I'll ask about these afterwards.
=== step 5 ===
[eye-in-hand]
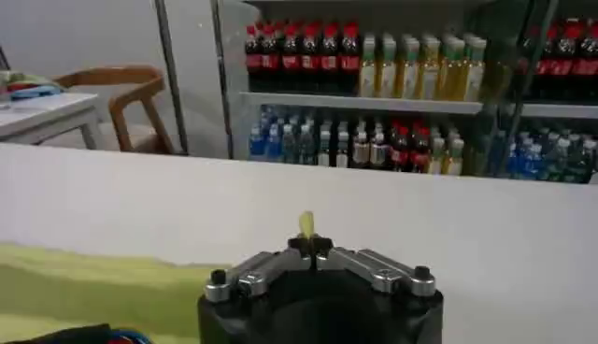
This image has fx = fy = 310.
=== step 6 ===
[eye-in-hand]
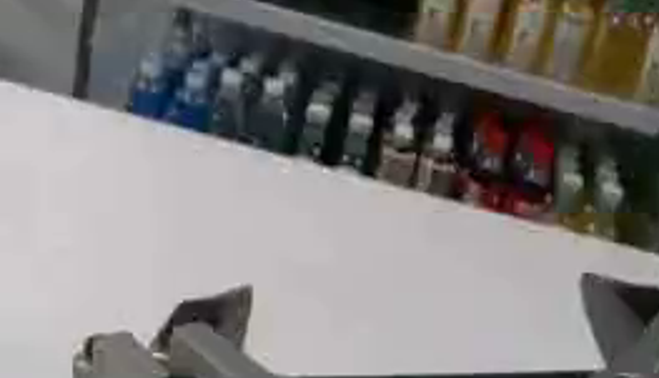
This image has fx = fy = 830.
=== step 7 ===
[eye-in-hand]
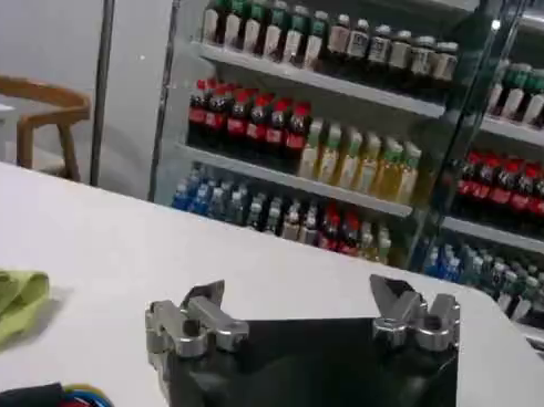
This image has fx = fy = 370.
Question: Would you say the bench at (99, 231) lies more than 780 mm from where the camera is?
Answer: No.

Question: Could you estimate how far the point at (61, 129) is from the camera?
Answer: 1480 mm.

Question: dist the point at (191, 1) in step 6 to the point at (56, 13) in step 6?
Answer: 833 mm.

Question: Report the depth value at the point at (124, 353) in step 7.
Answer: 322 mm.

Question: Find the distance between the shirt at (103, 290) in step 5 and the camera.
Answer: 280 mm.

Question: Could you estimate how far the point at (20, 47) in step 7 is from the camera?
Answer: 1986 mm.

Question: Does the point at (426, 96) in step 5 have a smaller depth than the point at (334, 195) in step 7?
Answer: Yes.

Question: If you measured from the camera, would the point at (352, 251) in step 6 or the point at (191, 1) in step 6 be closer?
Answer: The point at (352, 251) in step 6.

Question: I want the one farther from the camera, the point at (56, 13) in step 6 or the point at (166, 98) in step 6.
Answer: The point at (56, 13) in step 6.

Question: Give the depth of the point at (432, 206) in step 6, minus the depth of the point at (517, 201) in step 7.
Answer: -643 mm.

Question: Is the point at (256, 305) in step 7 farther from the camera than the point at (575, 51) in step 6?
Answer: No.

